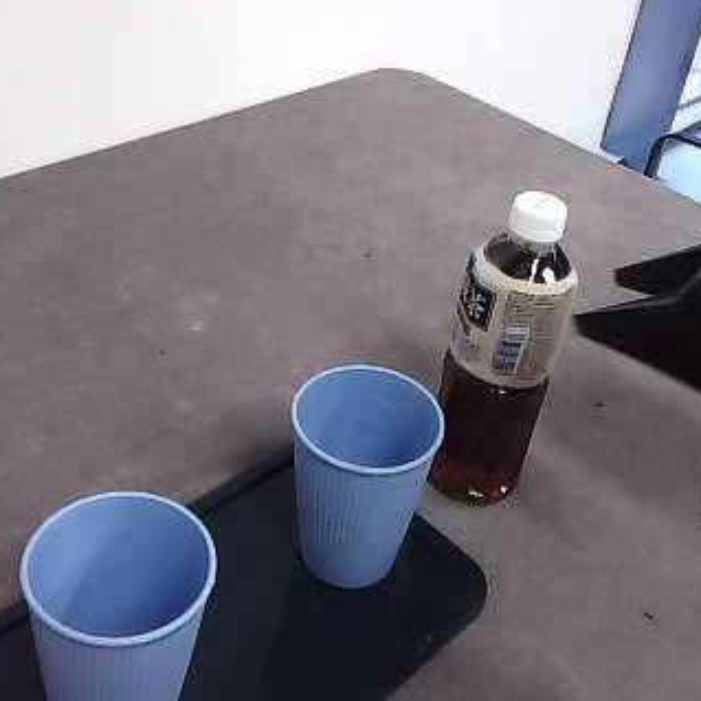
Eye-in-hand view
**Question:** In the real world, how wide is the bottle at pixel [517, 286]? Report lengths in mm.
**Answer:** 61 millimeters or so.

